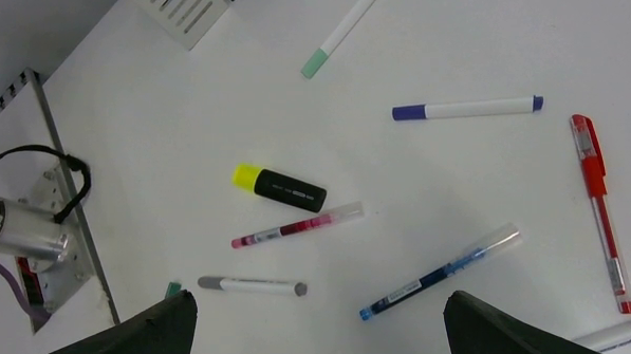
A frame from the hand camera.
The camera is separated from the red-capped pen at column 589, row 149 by 0.30m.
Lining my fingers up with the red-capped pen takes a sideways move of 0.20m right.
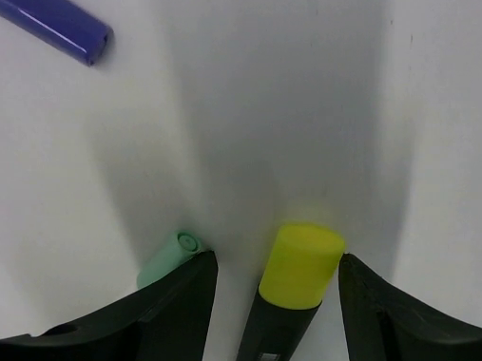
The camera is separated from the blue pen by 0.09m.
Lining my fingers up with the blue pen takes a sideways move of 0.05m left.
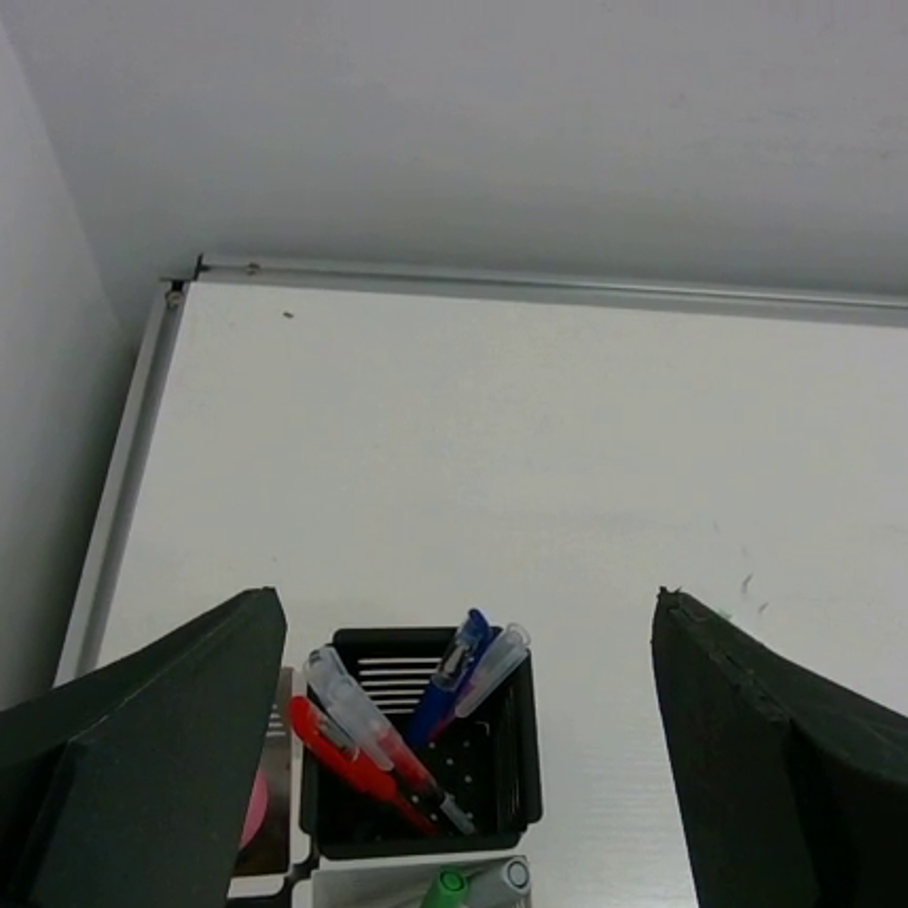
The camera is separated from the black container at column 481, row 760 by 0.41m.
